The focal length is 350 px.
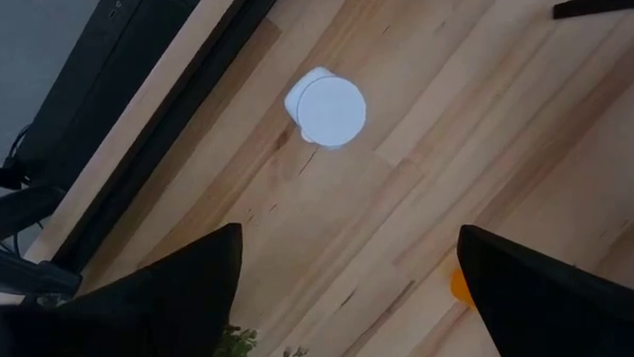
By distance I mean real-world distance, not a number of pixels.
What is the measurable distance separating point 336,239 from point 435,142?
0.119 metres

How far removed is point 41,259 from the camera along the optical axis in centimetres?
26.8

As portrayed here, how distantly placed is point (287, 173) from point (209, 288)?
20.7 centimetres

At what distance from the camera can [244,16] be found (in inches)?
9.49

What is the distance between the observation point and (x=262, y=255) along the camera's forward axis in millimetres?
301

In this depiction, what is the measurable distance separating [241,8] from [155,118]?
0.098 metres

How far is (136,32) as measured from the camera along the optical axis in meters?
0.532

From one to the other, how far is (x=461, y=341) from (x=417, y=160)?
0.644 feet

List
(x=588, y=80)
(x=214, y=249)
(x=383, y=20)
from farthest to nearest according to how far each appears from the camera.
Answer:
(x=588, y=80) → (x=383, y=20) → (x=214, y=249)

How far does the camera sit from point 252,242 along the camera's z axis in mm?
297

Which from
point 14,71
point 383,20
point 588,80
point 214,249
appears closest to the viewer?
point 214,249

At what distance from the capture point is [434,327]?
1.100 ft

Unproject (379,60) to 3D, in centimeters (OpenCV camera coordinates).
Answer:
(4.9, -9.3, 27.1)

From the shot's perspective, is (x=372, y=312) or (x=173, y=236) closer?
(x=173, y=236)

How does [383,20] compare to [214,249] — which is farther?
[383,20]

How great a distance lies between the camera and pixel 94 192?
0.258 meters

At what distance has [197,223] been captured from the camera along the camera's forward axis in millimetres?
288

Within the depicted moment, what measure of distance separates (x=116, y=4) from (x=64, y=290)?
1.470 feet

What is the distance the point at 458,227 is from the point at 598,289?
10.17 inches

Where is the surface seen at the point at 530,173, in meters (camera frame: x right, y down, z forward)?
(0.193, -0.004, 0.305)

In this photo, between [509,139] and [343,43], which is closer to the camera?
[343,43]

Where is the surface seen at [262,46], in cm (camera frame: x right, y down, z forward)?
(-4.0, -9.9, 26.1)

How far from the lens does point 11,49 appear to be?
0.989 meters
